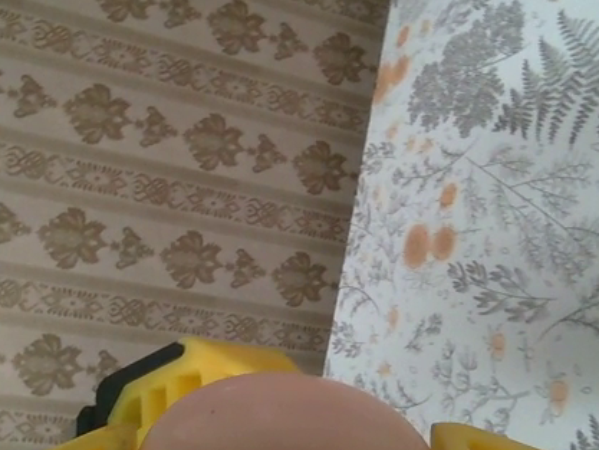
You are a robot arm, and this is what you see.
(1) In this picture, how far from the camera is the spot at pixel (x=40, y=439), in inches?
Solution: 23.5 in
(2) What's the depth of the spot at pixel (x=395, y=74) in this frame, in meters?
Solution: 0.598 m
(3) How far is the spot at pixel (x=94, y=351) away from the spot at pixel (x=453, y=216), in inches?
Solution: 16.4 in
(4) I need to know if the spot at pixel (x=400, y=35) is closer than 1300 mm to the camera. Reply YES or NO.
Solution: YES
